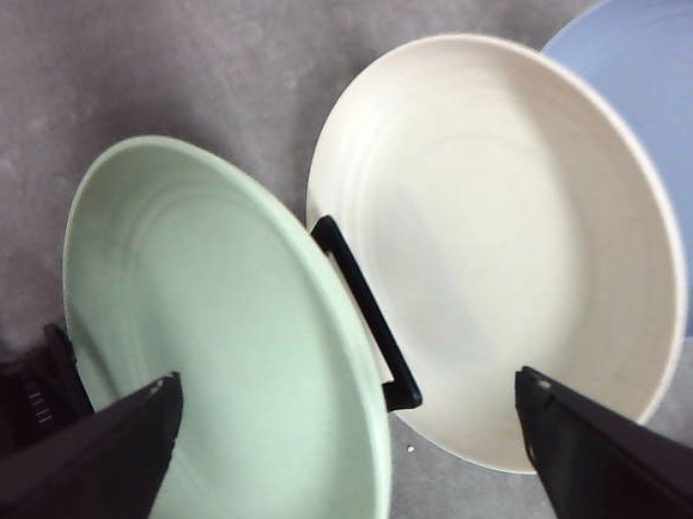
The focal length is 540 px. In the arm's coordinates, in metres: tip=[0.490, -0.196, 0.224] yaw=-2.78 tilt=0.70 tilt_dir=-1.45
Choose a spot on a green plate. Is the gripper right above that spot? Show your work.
Green plate: at (195, 278)
Where the gripper would land: (307, 412)
Offset right in the image ≈ -0.049 m
Offset up in the image ≈ 0.061 m
Image right, in the arm's axes = (cos(yaw), sin(yaw)) = (cos(-2.78), sin(-2.78)) = (-0.935, -0.354)
Image up, in the arm's axes = (-sin(yaw), cos(yaw)) = (0.354, -0.935)
Move = offset right × image right + offset up × image up = -0.049 × (-0.935, -0.354) + 0.061 × (0.354, -0.935) = (0.067, -0.040) m
Target = tip + move = (0.490, -0.196) + (0.067, -0.040) = (0.557, -0.236) m
Length of the move = √(0.067² + (-0.040)²) = 0.078 m
Lined up (within 0.02 m)? 0.078 ≥ 0.02, so no
